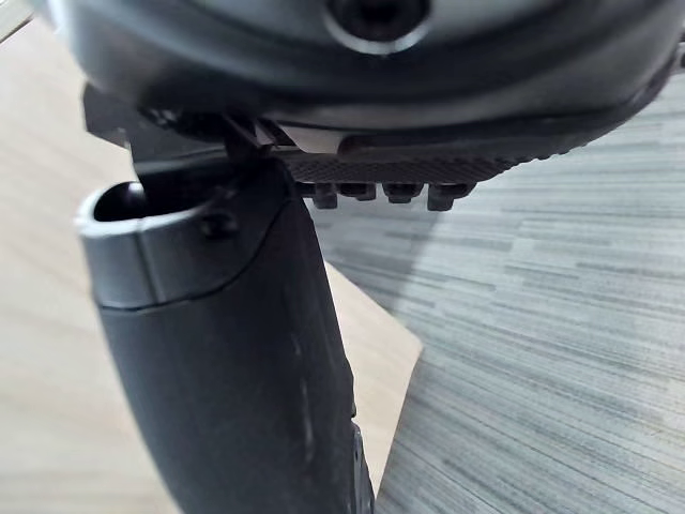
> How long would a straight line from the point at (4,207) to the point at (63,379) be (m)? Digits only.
0.179
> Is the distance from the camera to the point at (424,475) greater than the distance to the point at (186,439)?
yes
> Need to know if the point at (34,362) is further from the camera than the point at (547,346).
no
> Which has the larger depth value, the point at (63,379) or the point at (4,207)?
point at (63,379)
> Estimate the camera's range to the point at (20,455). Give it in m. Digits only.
0.318
